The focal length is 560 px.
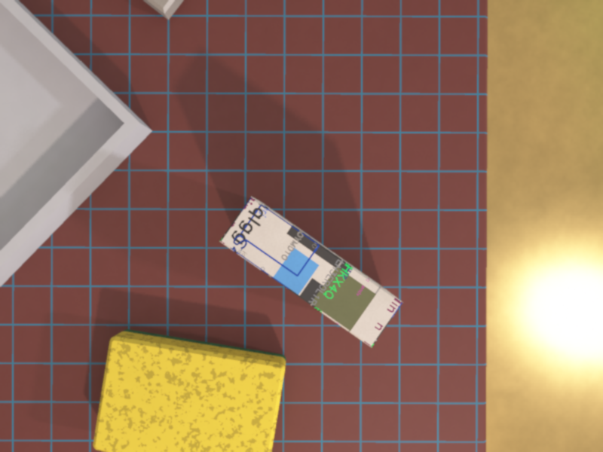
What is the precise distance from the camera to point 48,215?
1.057ft

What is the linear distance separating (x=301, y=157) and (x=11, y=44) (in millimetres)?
192

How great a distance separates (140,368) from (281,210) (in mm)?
125

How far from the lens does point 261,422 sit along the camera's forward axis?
1.061ft

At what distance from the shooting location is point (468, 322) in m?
0.349

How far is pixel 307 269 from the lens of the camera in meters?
0.274

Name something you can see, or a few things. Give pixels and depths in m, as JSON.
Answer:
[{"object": "sponge", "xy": [187, 396], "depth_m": 0.324}]

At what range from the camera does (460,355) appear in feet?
1.145

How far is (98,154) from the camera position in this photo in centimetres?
32.2

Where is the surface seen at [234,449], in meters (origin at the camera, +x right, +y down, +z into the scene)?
(-0.039, 0.129, 0.324)

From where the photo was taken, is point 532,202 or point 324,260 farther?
point 532,202

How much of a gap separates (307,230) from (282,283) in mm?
80

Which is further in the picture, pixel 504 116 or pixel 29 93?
pixel 504 116

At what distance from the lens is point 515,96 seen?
39.28 inches

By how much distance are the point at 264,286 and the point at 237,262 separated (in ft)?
0.073

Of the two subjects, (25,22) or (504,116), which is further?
(504,116)

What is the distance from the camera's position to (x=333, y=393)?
349mm

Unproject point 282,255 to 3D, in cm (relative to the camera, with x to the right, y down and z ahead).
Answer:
(-0.9, 1.5, 27.4)
